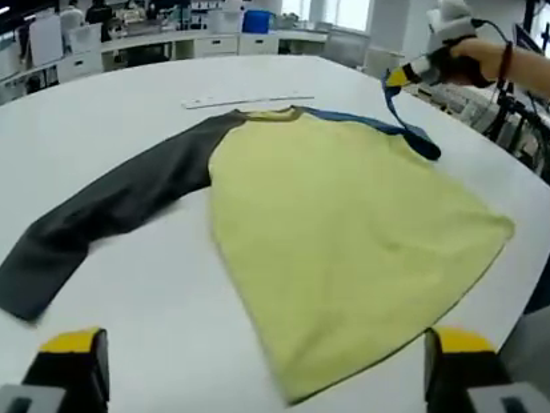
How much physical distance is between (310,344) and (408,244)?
0.153m

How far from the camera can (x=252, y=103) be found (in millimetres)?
553

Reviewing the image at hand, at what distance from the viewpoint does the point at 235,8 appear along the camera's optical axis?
2.125 m

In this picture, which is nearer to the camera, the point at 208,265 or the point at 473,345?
the point at 473,345

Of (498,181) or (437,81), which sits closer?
(437,81)

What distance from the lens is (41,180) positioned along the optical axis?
29.7cm

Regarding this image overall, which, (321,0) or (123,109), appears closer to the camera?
(123,109)

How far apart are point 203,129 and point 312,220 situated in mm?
247

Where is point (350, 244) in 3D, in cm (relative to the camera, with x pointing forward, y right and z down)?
(25.8, 7.2, 3.6)

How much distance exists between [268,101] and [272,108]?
4.1cm

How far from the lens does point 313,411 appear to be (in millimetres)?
140

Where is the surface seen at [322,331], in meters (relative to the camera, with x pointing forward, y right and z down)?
(0.186, 0.035, 0.089)

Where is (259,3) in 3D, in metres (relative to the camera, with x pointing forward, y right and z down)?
(5.298, -0.313, -4.745)

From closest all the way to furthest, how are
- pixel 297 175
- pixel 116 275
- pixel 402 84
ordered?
pixel 116 275, pixel 297 175, pixel 402 84

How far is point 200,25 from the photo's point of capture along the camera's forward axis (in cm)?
458.9

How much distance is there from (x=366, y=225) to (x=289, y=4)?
23.644 feet

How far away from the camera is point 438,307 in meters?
0.206

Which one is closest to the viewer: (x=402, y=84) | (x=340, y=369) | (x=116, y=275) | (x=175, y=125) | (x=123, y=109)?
(x=340, y=369)

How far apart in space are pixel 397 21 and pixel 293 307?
15.865ft

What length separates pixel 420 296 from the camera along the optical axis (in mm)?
214

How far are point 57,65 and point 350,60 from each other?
2655 mm

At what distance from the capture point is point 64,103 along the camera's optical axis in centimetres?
56.6

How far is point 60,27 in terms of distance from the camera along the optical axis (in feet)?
4.473
